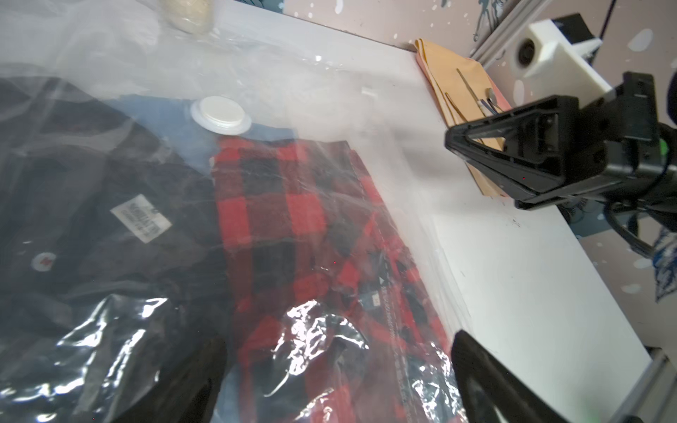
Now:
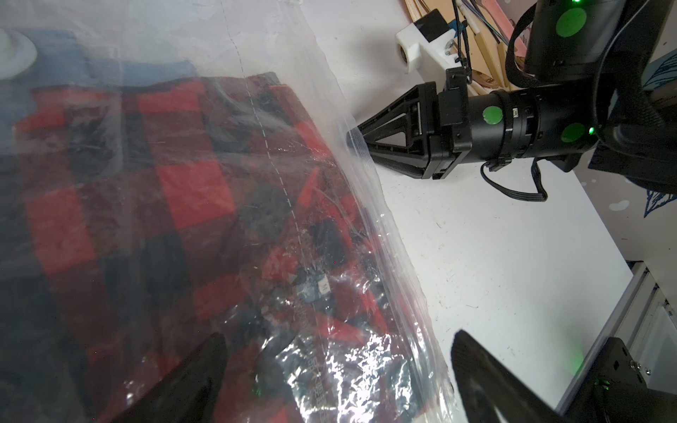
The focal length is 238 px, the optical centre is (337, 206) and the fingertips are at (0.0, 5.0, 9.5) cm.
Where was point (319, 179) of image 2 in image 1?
[376, 217]
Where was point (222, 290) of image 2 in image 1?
[312, 285]
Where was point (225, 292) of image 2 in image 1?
[313, 286]
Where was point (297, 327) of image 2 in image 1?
[358, 326]
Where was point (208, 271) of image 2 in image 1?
[306, 268]
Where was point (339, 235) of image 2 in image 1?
[389, 262]
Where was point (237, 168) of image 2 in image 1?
[326, 202]
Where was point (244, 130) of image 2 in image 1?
[330, 177]
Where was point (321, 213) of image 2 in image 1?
[378, 242]
